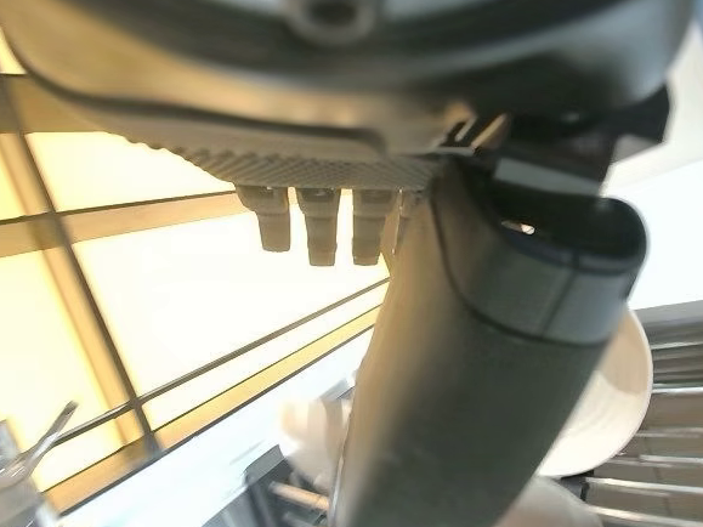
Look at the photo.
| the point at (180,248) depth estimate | 55.4 centimeters. |
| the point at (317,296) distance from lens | 68.7 centimeters. |
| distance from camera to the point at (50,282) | 45.1 centimeters. |
